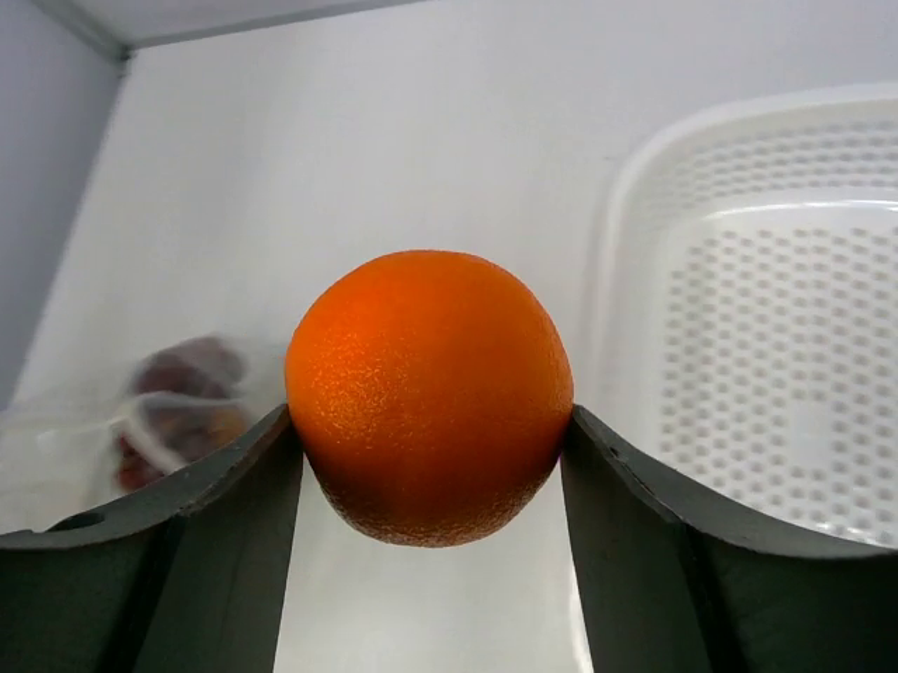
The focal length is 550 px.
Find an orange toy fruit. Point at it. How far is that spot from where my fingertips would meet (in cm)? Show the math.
Where the fingertips would meet: pixel (435, 415), depth: about 14.9 cm
Orange toy fruit: pixel (431, 382), depth: about 10.9 cm
Ahead = object depth - fingertip depth = 10.9 - 14.9 = -4.0 cm
Right of the fingertips: about 0.0 cm
Down from the fingertips: about -1.2 cm
Straight-line distance = sqrt(ahead^2 + right^2 + down^2) = sqrt((-4.0)^2 + 0.0^2 + (-1.2)^2) = 4.2 cm
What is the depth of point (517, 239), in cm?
43.3
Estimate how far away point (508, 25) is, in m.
0.49
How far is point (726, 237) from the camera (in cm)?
36.9
